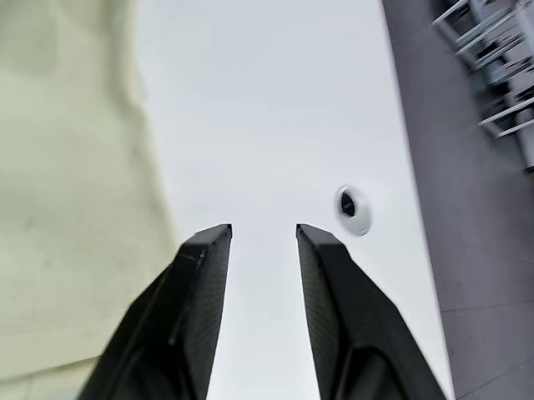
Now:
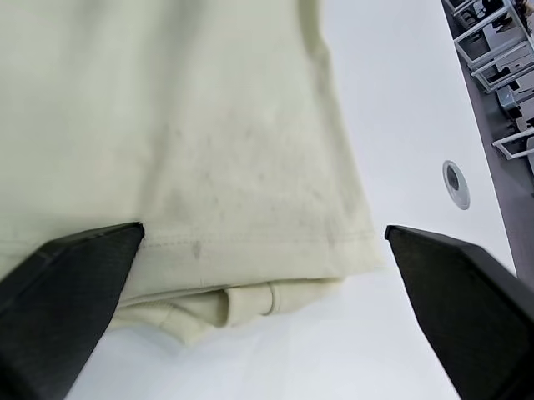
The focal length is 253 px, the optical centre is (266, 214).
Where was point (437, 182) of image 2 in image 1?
[324, 212]
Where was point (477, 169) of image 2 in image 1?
[391, 185]
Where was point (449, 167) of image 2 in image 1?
[344, 192]
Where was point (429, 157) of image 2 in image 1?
[316, 188]
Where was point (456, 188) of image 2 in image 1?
[352, 214]
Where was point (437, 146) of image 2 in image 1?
[331, 172]
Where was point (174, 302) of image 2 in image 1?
out of view
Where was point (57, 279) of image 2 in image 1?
on the gripper
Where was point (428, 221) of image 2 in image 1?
hidden
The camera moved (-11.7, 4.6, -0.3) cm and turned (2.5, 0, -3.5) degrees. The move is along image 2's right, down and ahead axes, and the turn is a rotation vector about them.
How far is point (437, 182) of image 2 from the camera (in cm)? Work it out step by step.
Same point in image 1: (324, 212)
Lens distortion: small
With the camera's turn undone = (324, 212) rotated by (-2.5, 0, 3.5) degrees = (324, 227)
Shift in x = 324 - 437 = -113 px
Pixels from centre = 324 - 266 = 58 px
Depth = (focal length * move right - pixels from centre * move ahead) / shift = (253 * (-11.7) - 58 * (-0.3)) / (-113) = (-2960.1 - (-17.4)) / (-113) = -2942.7 / (-113) = 26.0 cm
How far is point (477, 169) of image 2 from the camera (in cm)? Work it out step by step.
Same point in image 1: (391, 185)
Lens distortion: small
With the camera's turn undone = (391, 185) rotated by (-2.5, 0, 3.5) degrees = (392, 204)
Shift in x = 392 - 477 = -85 px
Pixels from centre = 392 - 266 = 126 px
Depth = (focal length * move right - pixels from centre * move ahead) / shift = (253 * (-11.7) - 126 * (-0.3)) / (-85) = (-2960.1 - (-37.8)) / (-85) = -2922.3 / (-85) = 34.4 cm
